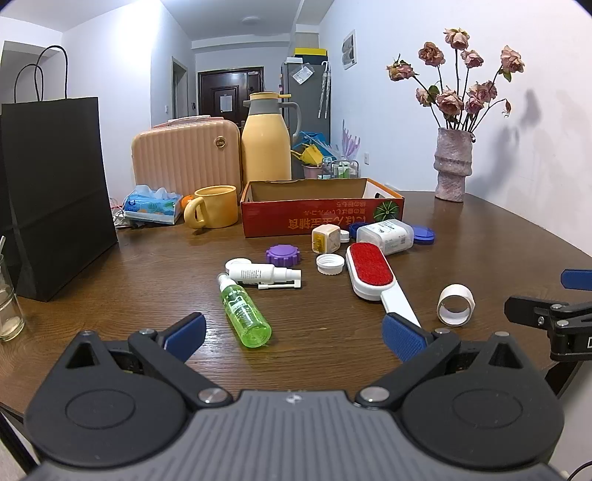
How far is the spot at (272, 373) from where the picture was taken in inches? No need to be exact. The depth is 9 inches.
Tell me how far into the scene the spot at (307, 91) sits, measured from the camera. Use inches. No need to be exact. Around 114 inches.
Let me know the depth of the spot at (333, 129). Use inches. No need to be exact. Roughly 117 inches from the viewpoint.
Please determine how far apart the spot at (215, 212) and the spot at (307, 91) are. Use inches. No need to be exact. That's roughly 115 inches.
How far back from the lens is the spot at (188, 348) in inches? No need to be exact. I'd estimate 4 inches.
Where along the depth axis is the spot at (215, 212), counting from the camera in inches? No need to be exact. Estimated at 22 inches.
Roughly how far is the spot at (333, 129) from the spot at (188, 348) in the actual scene in inches? No need to be exact. Somewhere around 126 inches.
